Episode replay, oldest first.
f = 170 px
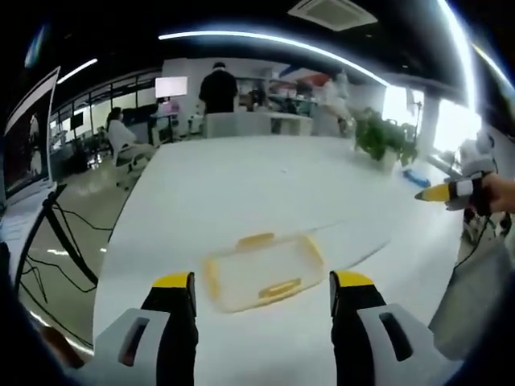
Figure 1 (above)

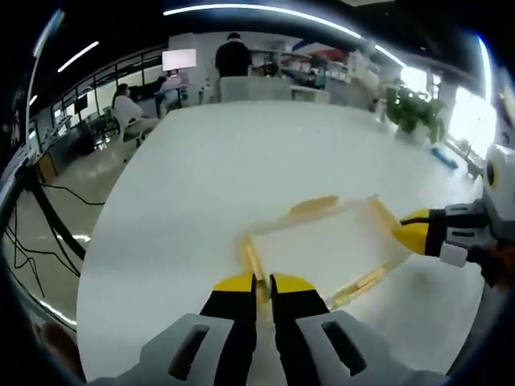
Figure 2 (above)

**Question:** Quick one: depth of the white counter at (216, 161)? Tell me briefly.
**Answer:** The depth is 301 mm.

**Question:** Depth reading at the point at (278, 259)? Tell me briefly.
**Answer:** Roughly 154 mm.

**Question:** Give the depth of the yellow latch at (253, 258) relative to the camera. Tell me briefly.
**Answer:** Its depth is about 151 mm.

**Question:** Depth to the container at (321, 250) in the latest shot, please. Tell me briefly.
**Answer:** It's 161 mm away.

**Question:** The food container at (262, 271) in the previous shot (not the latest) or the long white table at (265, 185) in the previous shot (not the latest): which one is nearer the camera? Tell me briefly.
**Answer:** The food container is in front.

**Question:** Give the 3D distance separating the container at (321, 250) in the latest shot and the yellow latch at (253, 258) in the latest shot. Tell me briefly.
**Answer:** About 69 mm.

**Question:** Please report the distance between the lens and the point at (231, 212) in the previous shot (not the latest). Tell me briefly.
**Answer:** Roughly 369 mm.

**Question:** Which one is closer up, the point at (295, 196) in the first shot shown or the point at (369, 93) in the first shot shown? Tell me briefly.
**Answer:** The point at (295, 196) in the first shot shown is nearer.

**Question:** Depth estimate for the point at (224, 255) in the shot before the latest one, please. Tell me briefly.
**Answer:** That's 266 mm.

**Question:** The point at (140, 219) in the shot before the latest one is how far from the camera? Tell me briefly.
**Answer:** 323 mm from the camera.

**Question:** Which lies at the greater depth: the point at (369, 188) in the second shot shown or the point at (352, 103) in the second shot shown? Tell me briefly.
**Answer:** The point at (352, 103) in the second shot shown lies farther out.

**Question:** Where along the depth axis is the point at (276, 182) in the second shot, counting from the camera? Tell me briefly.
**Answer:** It's roughly 249 mm from the lens.

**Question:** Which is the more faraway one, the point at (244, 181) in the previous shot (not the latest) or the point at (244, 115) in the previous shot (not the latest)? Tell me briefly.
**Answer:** The point at (244, 115) in the previous shot (not the latest) is deeper.

